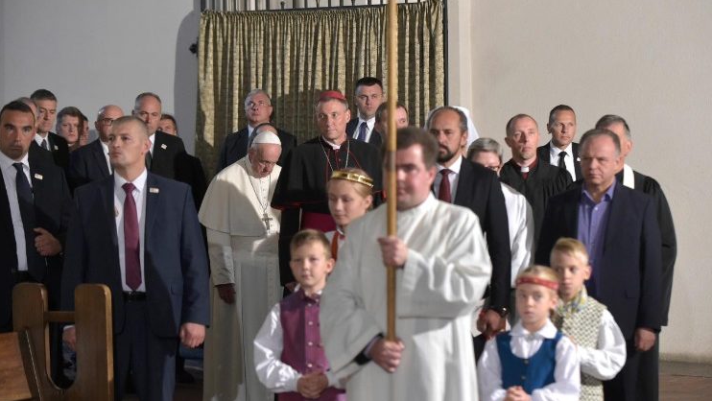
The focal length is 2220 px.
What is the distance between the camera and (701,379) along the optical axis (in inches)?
659

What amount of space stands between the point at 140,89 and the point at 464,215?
13.9 m

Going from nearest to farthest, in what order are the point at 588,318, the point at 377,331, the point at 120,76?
the point at 377,331 → the point at 588,318 → the point at 120,76

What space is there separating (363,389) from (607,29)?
36.8 ft

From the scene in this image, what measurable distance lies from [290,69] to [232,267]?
6.32 m

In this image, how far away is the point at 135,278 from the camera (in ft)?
34.5

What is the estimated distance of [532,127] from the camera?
46.1 ft

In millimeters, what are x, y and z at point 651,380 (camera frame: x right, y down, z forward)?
(1417, 864, 10678)

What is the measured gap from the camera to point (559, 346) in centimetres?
882

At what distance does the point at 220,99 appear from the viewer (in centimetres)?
2044

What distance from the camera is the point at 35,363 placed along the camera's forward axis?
931 cm

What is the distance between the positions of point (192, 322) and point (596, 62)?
8.83 meters

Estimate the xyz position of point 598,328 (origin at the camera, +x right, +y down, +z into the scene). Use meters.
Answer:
(1.04, 0.55, 9.56)

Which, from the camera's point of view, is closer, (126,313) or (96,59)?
(126,313)

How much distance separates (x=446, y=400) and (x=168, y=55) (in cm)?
1392

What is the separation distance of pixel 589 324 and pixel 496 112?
10.0 meters

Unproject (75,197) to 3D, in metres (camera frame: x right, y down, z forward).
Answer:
(-1.35, -0.02, 10.73)

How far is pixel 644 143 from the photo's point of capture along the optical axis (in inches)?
723

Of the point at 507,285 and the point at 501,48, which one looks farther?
the point at 501,48

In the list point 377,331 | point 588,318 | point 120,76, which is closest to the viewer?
point 377,331

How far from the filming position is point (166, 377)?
34.2ft

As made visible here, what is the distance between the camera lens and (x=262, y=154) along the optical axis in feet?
46.0

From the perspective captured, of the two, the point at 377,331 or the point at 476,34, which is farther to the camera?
the point at 476,34
